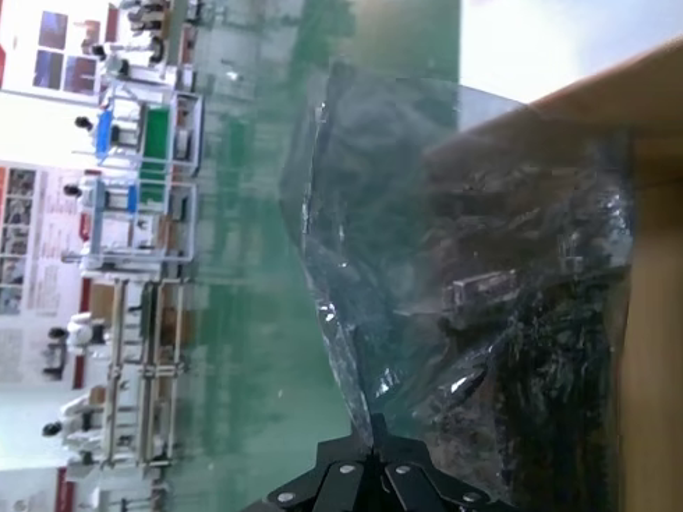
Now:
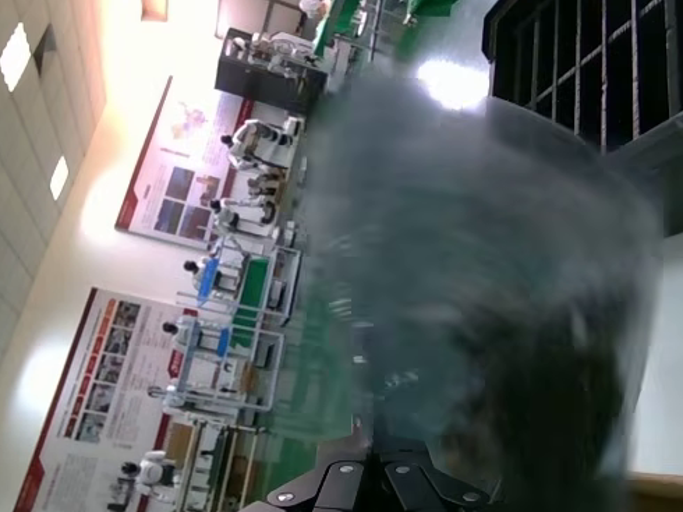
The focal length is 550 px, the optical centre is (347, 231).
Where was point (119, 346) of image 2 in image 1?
[20, 216]
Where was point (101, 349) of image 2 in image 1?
[0, 222]
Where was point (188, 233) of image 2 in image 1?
[75, 87]
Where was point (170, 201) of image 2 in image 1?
[46, 52]
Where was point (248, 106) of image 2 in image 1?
out of view
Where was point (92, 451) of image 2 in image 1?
[14, 323]
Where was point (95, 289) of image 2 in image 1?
out of view
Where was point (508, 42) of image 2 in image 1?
out of view
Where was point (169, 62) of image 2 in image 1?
out of view
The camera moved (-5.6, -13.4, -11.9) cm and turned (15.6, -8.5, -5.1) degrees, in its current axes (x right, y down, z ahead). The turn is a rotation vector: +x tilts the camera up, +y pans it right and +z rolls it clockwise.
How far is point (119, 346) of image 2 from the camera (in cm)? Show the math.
Same point in image 1: (20, 216)
Lens distortion: small
Corrected for the turn = (20, 216) rotated by (-15.6, 8.5, 5.1) degrees = (113, 340)
Disparity in x = 113 - 119 = -6 px, too small to triangulate
Estimated depth ≈ 726.9 cm
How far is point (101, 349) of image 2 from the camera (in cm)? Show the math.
Same point in image 1: (0, 222)
Lens distortion: small
Corrected for the turn = (0, 222) rotated by (-15.6, 8.5, 5.1) degrees = (94, 343)
Disparity in x = 94 - 101 = -7 px, too small to triangulate
Estimated depth ≈ 721.9 cm
